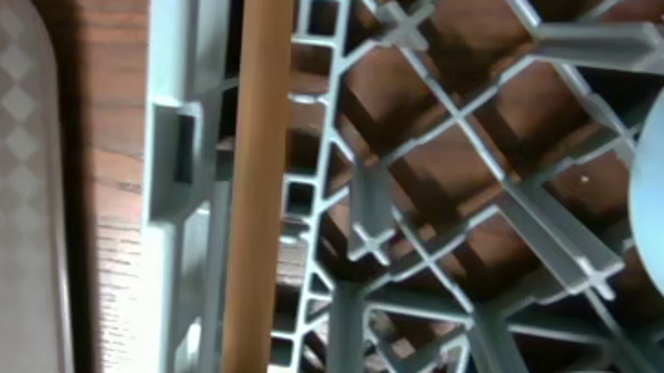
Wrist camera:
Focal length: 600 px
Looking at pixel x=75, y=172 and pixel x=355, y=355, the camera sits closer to pixel x=355, y=355.
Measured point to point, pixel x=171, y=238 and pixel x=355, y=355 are 3.1 inches apart.
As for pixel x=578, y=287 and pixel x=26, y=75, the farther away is pixel x=26, y=75.
